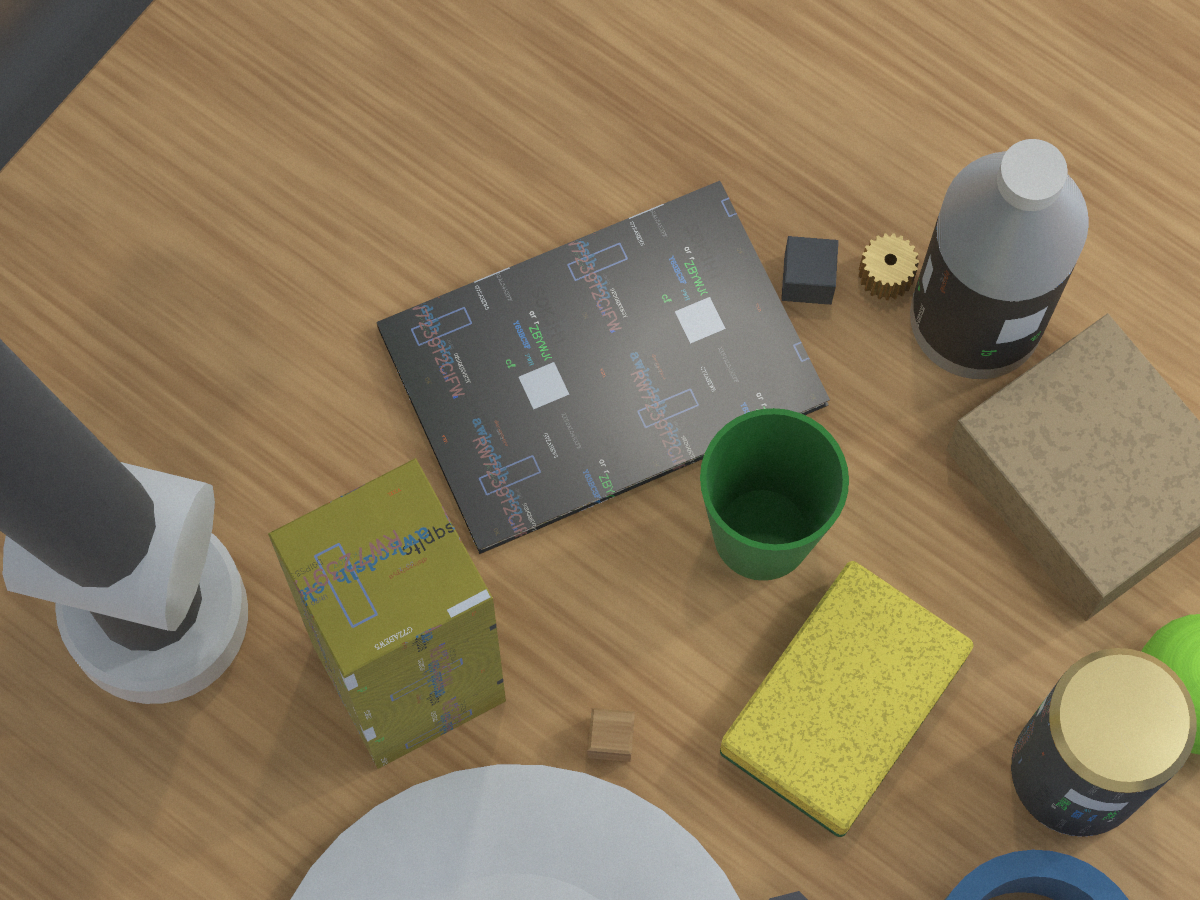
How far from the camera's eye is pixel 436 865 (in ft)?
4.228

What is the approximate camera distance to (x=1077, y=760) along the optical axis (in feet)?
3.908

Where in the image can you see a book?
[598,364]

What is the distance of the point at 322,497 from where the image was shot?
1354 millimetres

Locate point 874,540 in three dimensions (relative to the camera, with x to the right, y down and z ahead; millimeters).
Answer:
(138, 46, 1349)

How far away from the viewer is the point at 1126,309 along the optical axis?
1.388 m

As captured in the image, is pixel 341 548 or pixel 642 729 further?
pixel 642 729

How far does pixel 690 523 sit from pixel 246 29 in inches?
14.26

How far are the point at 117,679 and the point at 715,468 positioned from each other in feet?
1.002

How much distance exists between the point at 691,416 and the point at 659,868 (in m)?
0.231

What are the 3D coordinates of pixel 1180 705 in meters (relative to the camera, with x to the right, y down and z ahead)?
(0.260, 0.114, 1.199)

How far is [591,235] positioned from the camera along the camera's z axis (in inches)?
54.71

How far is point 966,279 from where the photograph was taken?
1267 mm

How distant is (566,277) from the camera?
4.535 ft

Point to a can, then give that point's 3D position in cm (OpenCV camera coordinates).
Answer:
[1103, 742], at (22.4, 13.0, 119.3)

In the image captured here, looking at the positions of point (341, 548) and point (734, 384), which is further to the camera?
point (734, 384)

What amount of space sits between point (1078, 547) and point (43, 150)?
0.576 m

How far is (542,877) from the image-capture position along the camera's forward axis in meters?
1.291
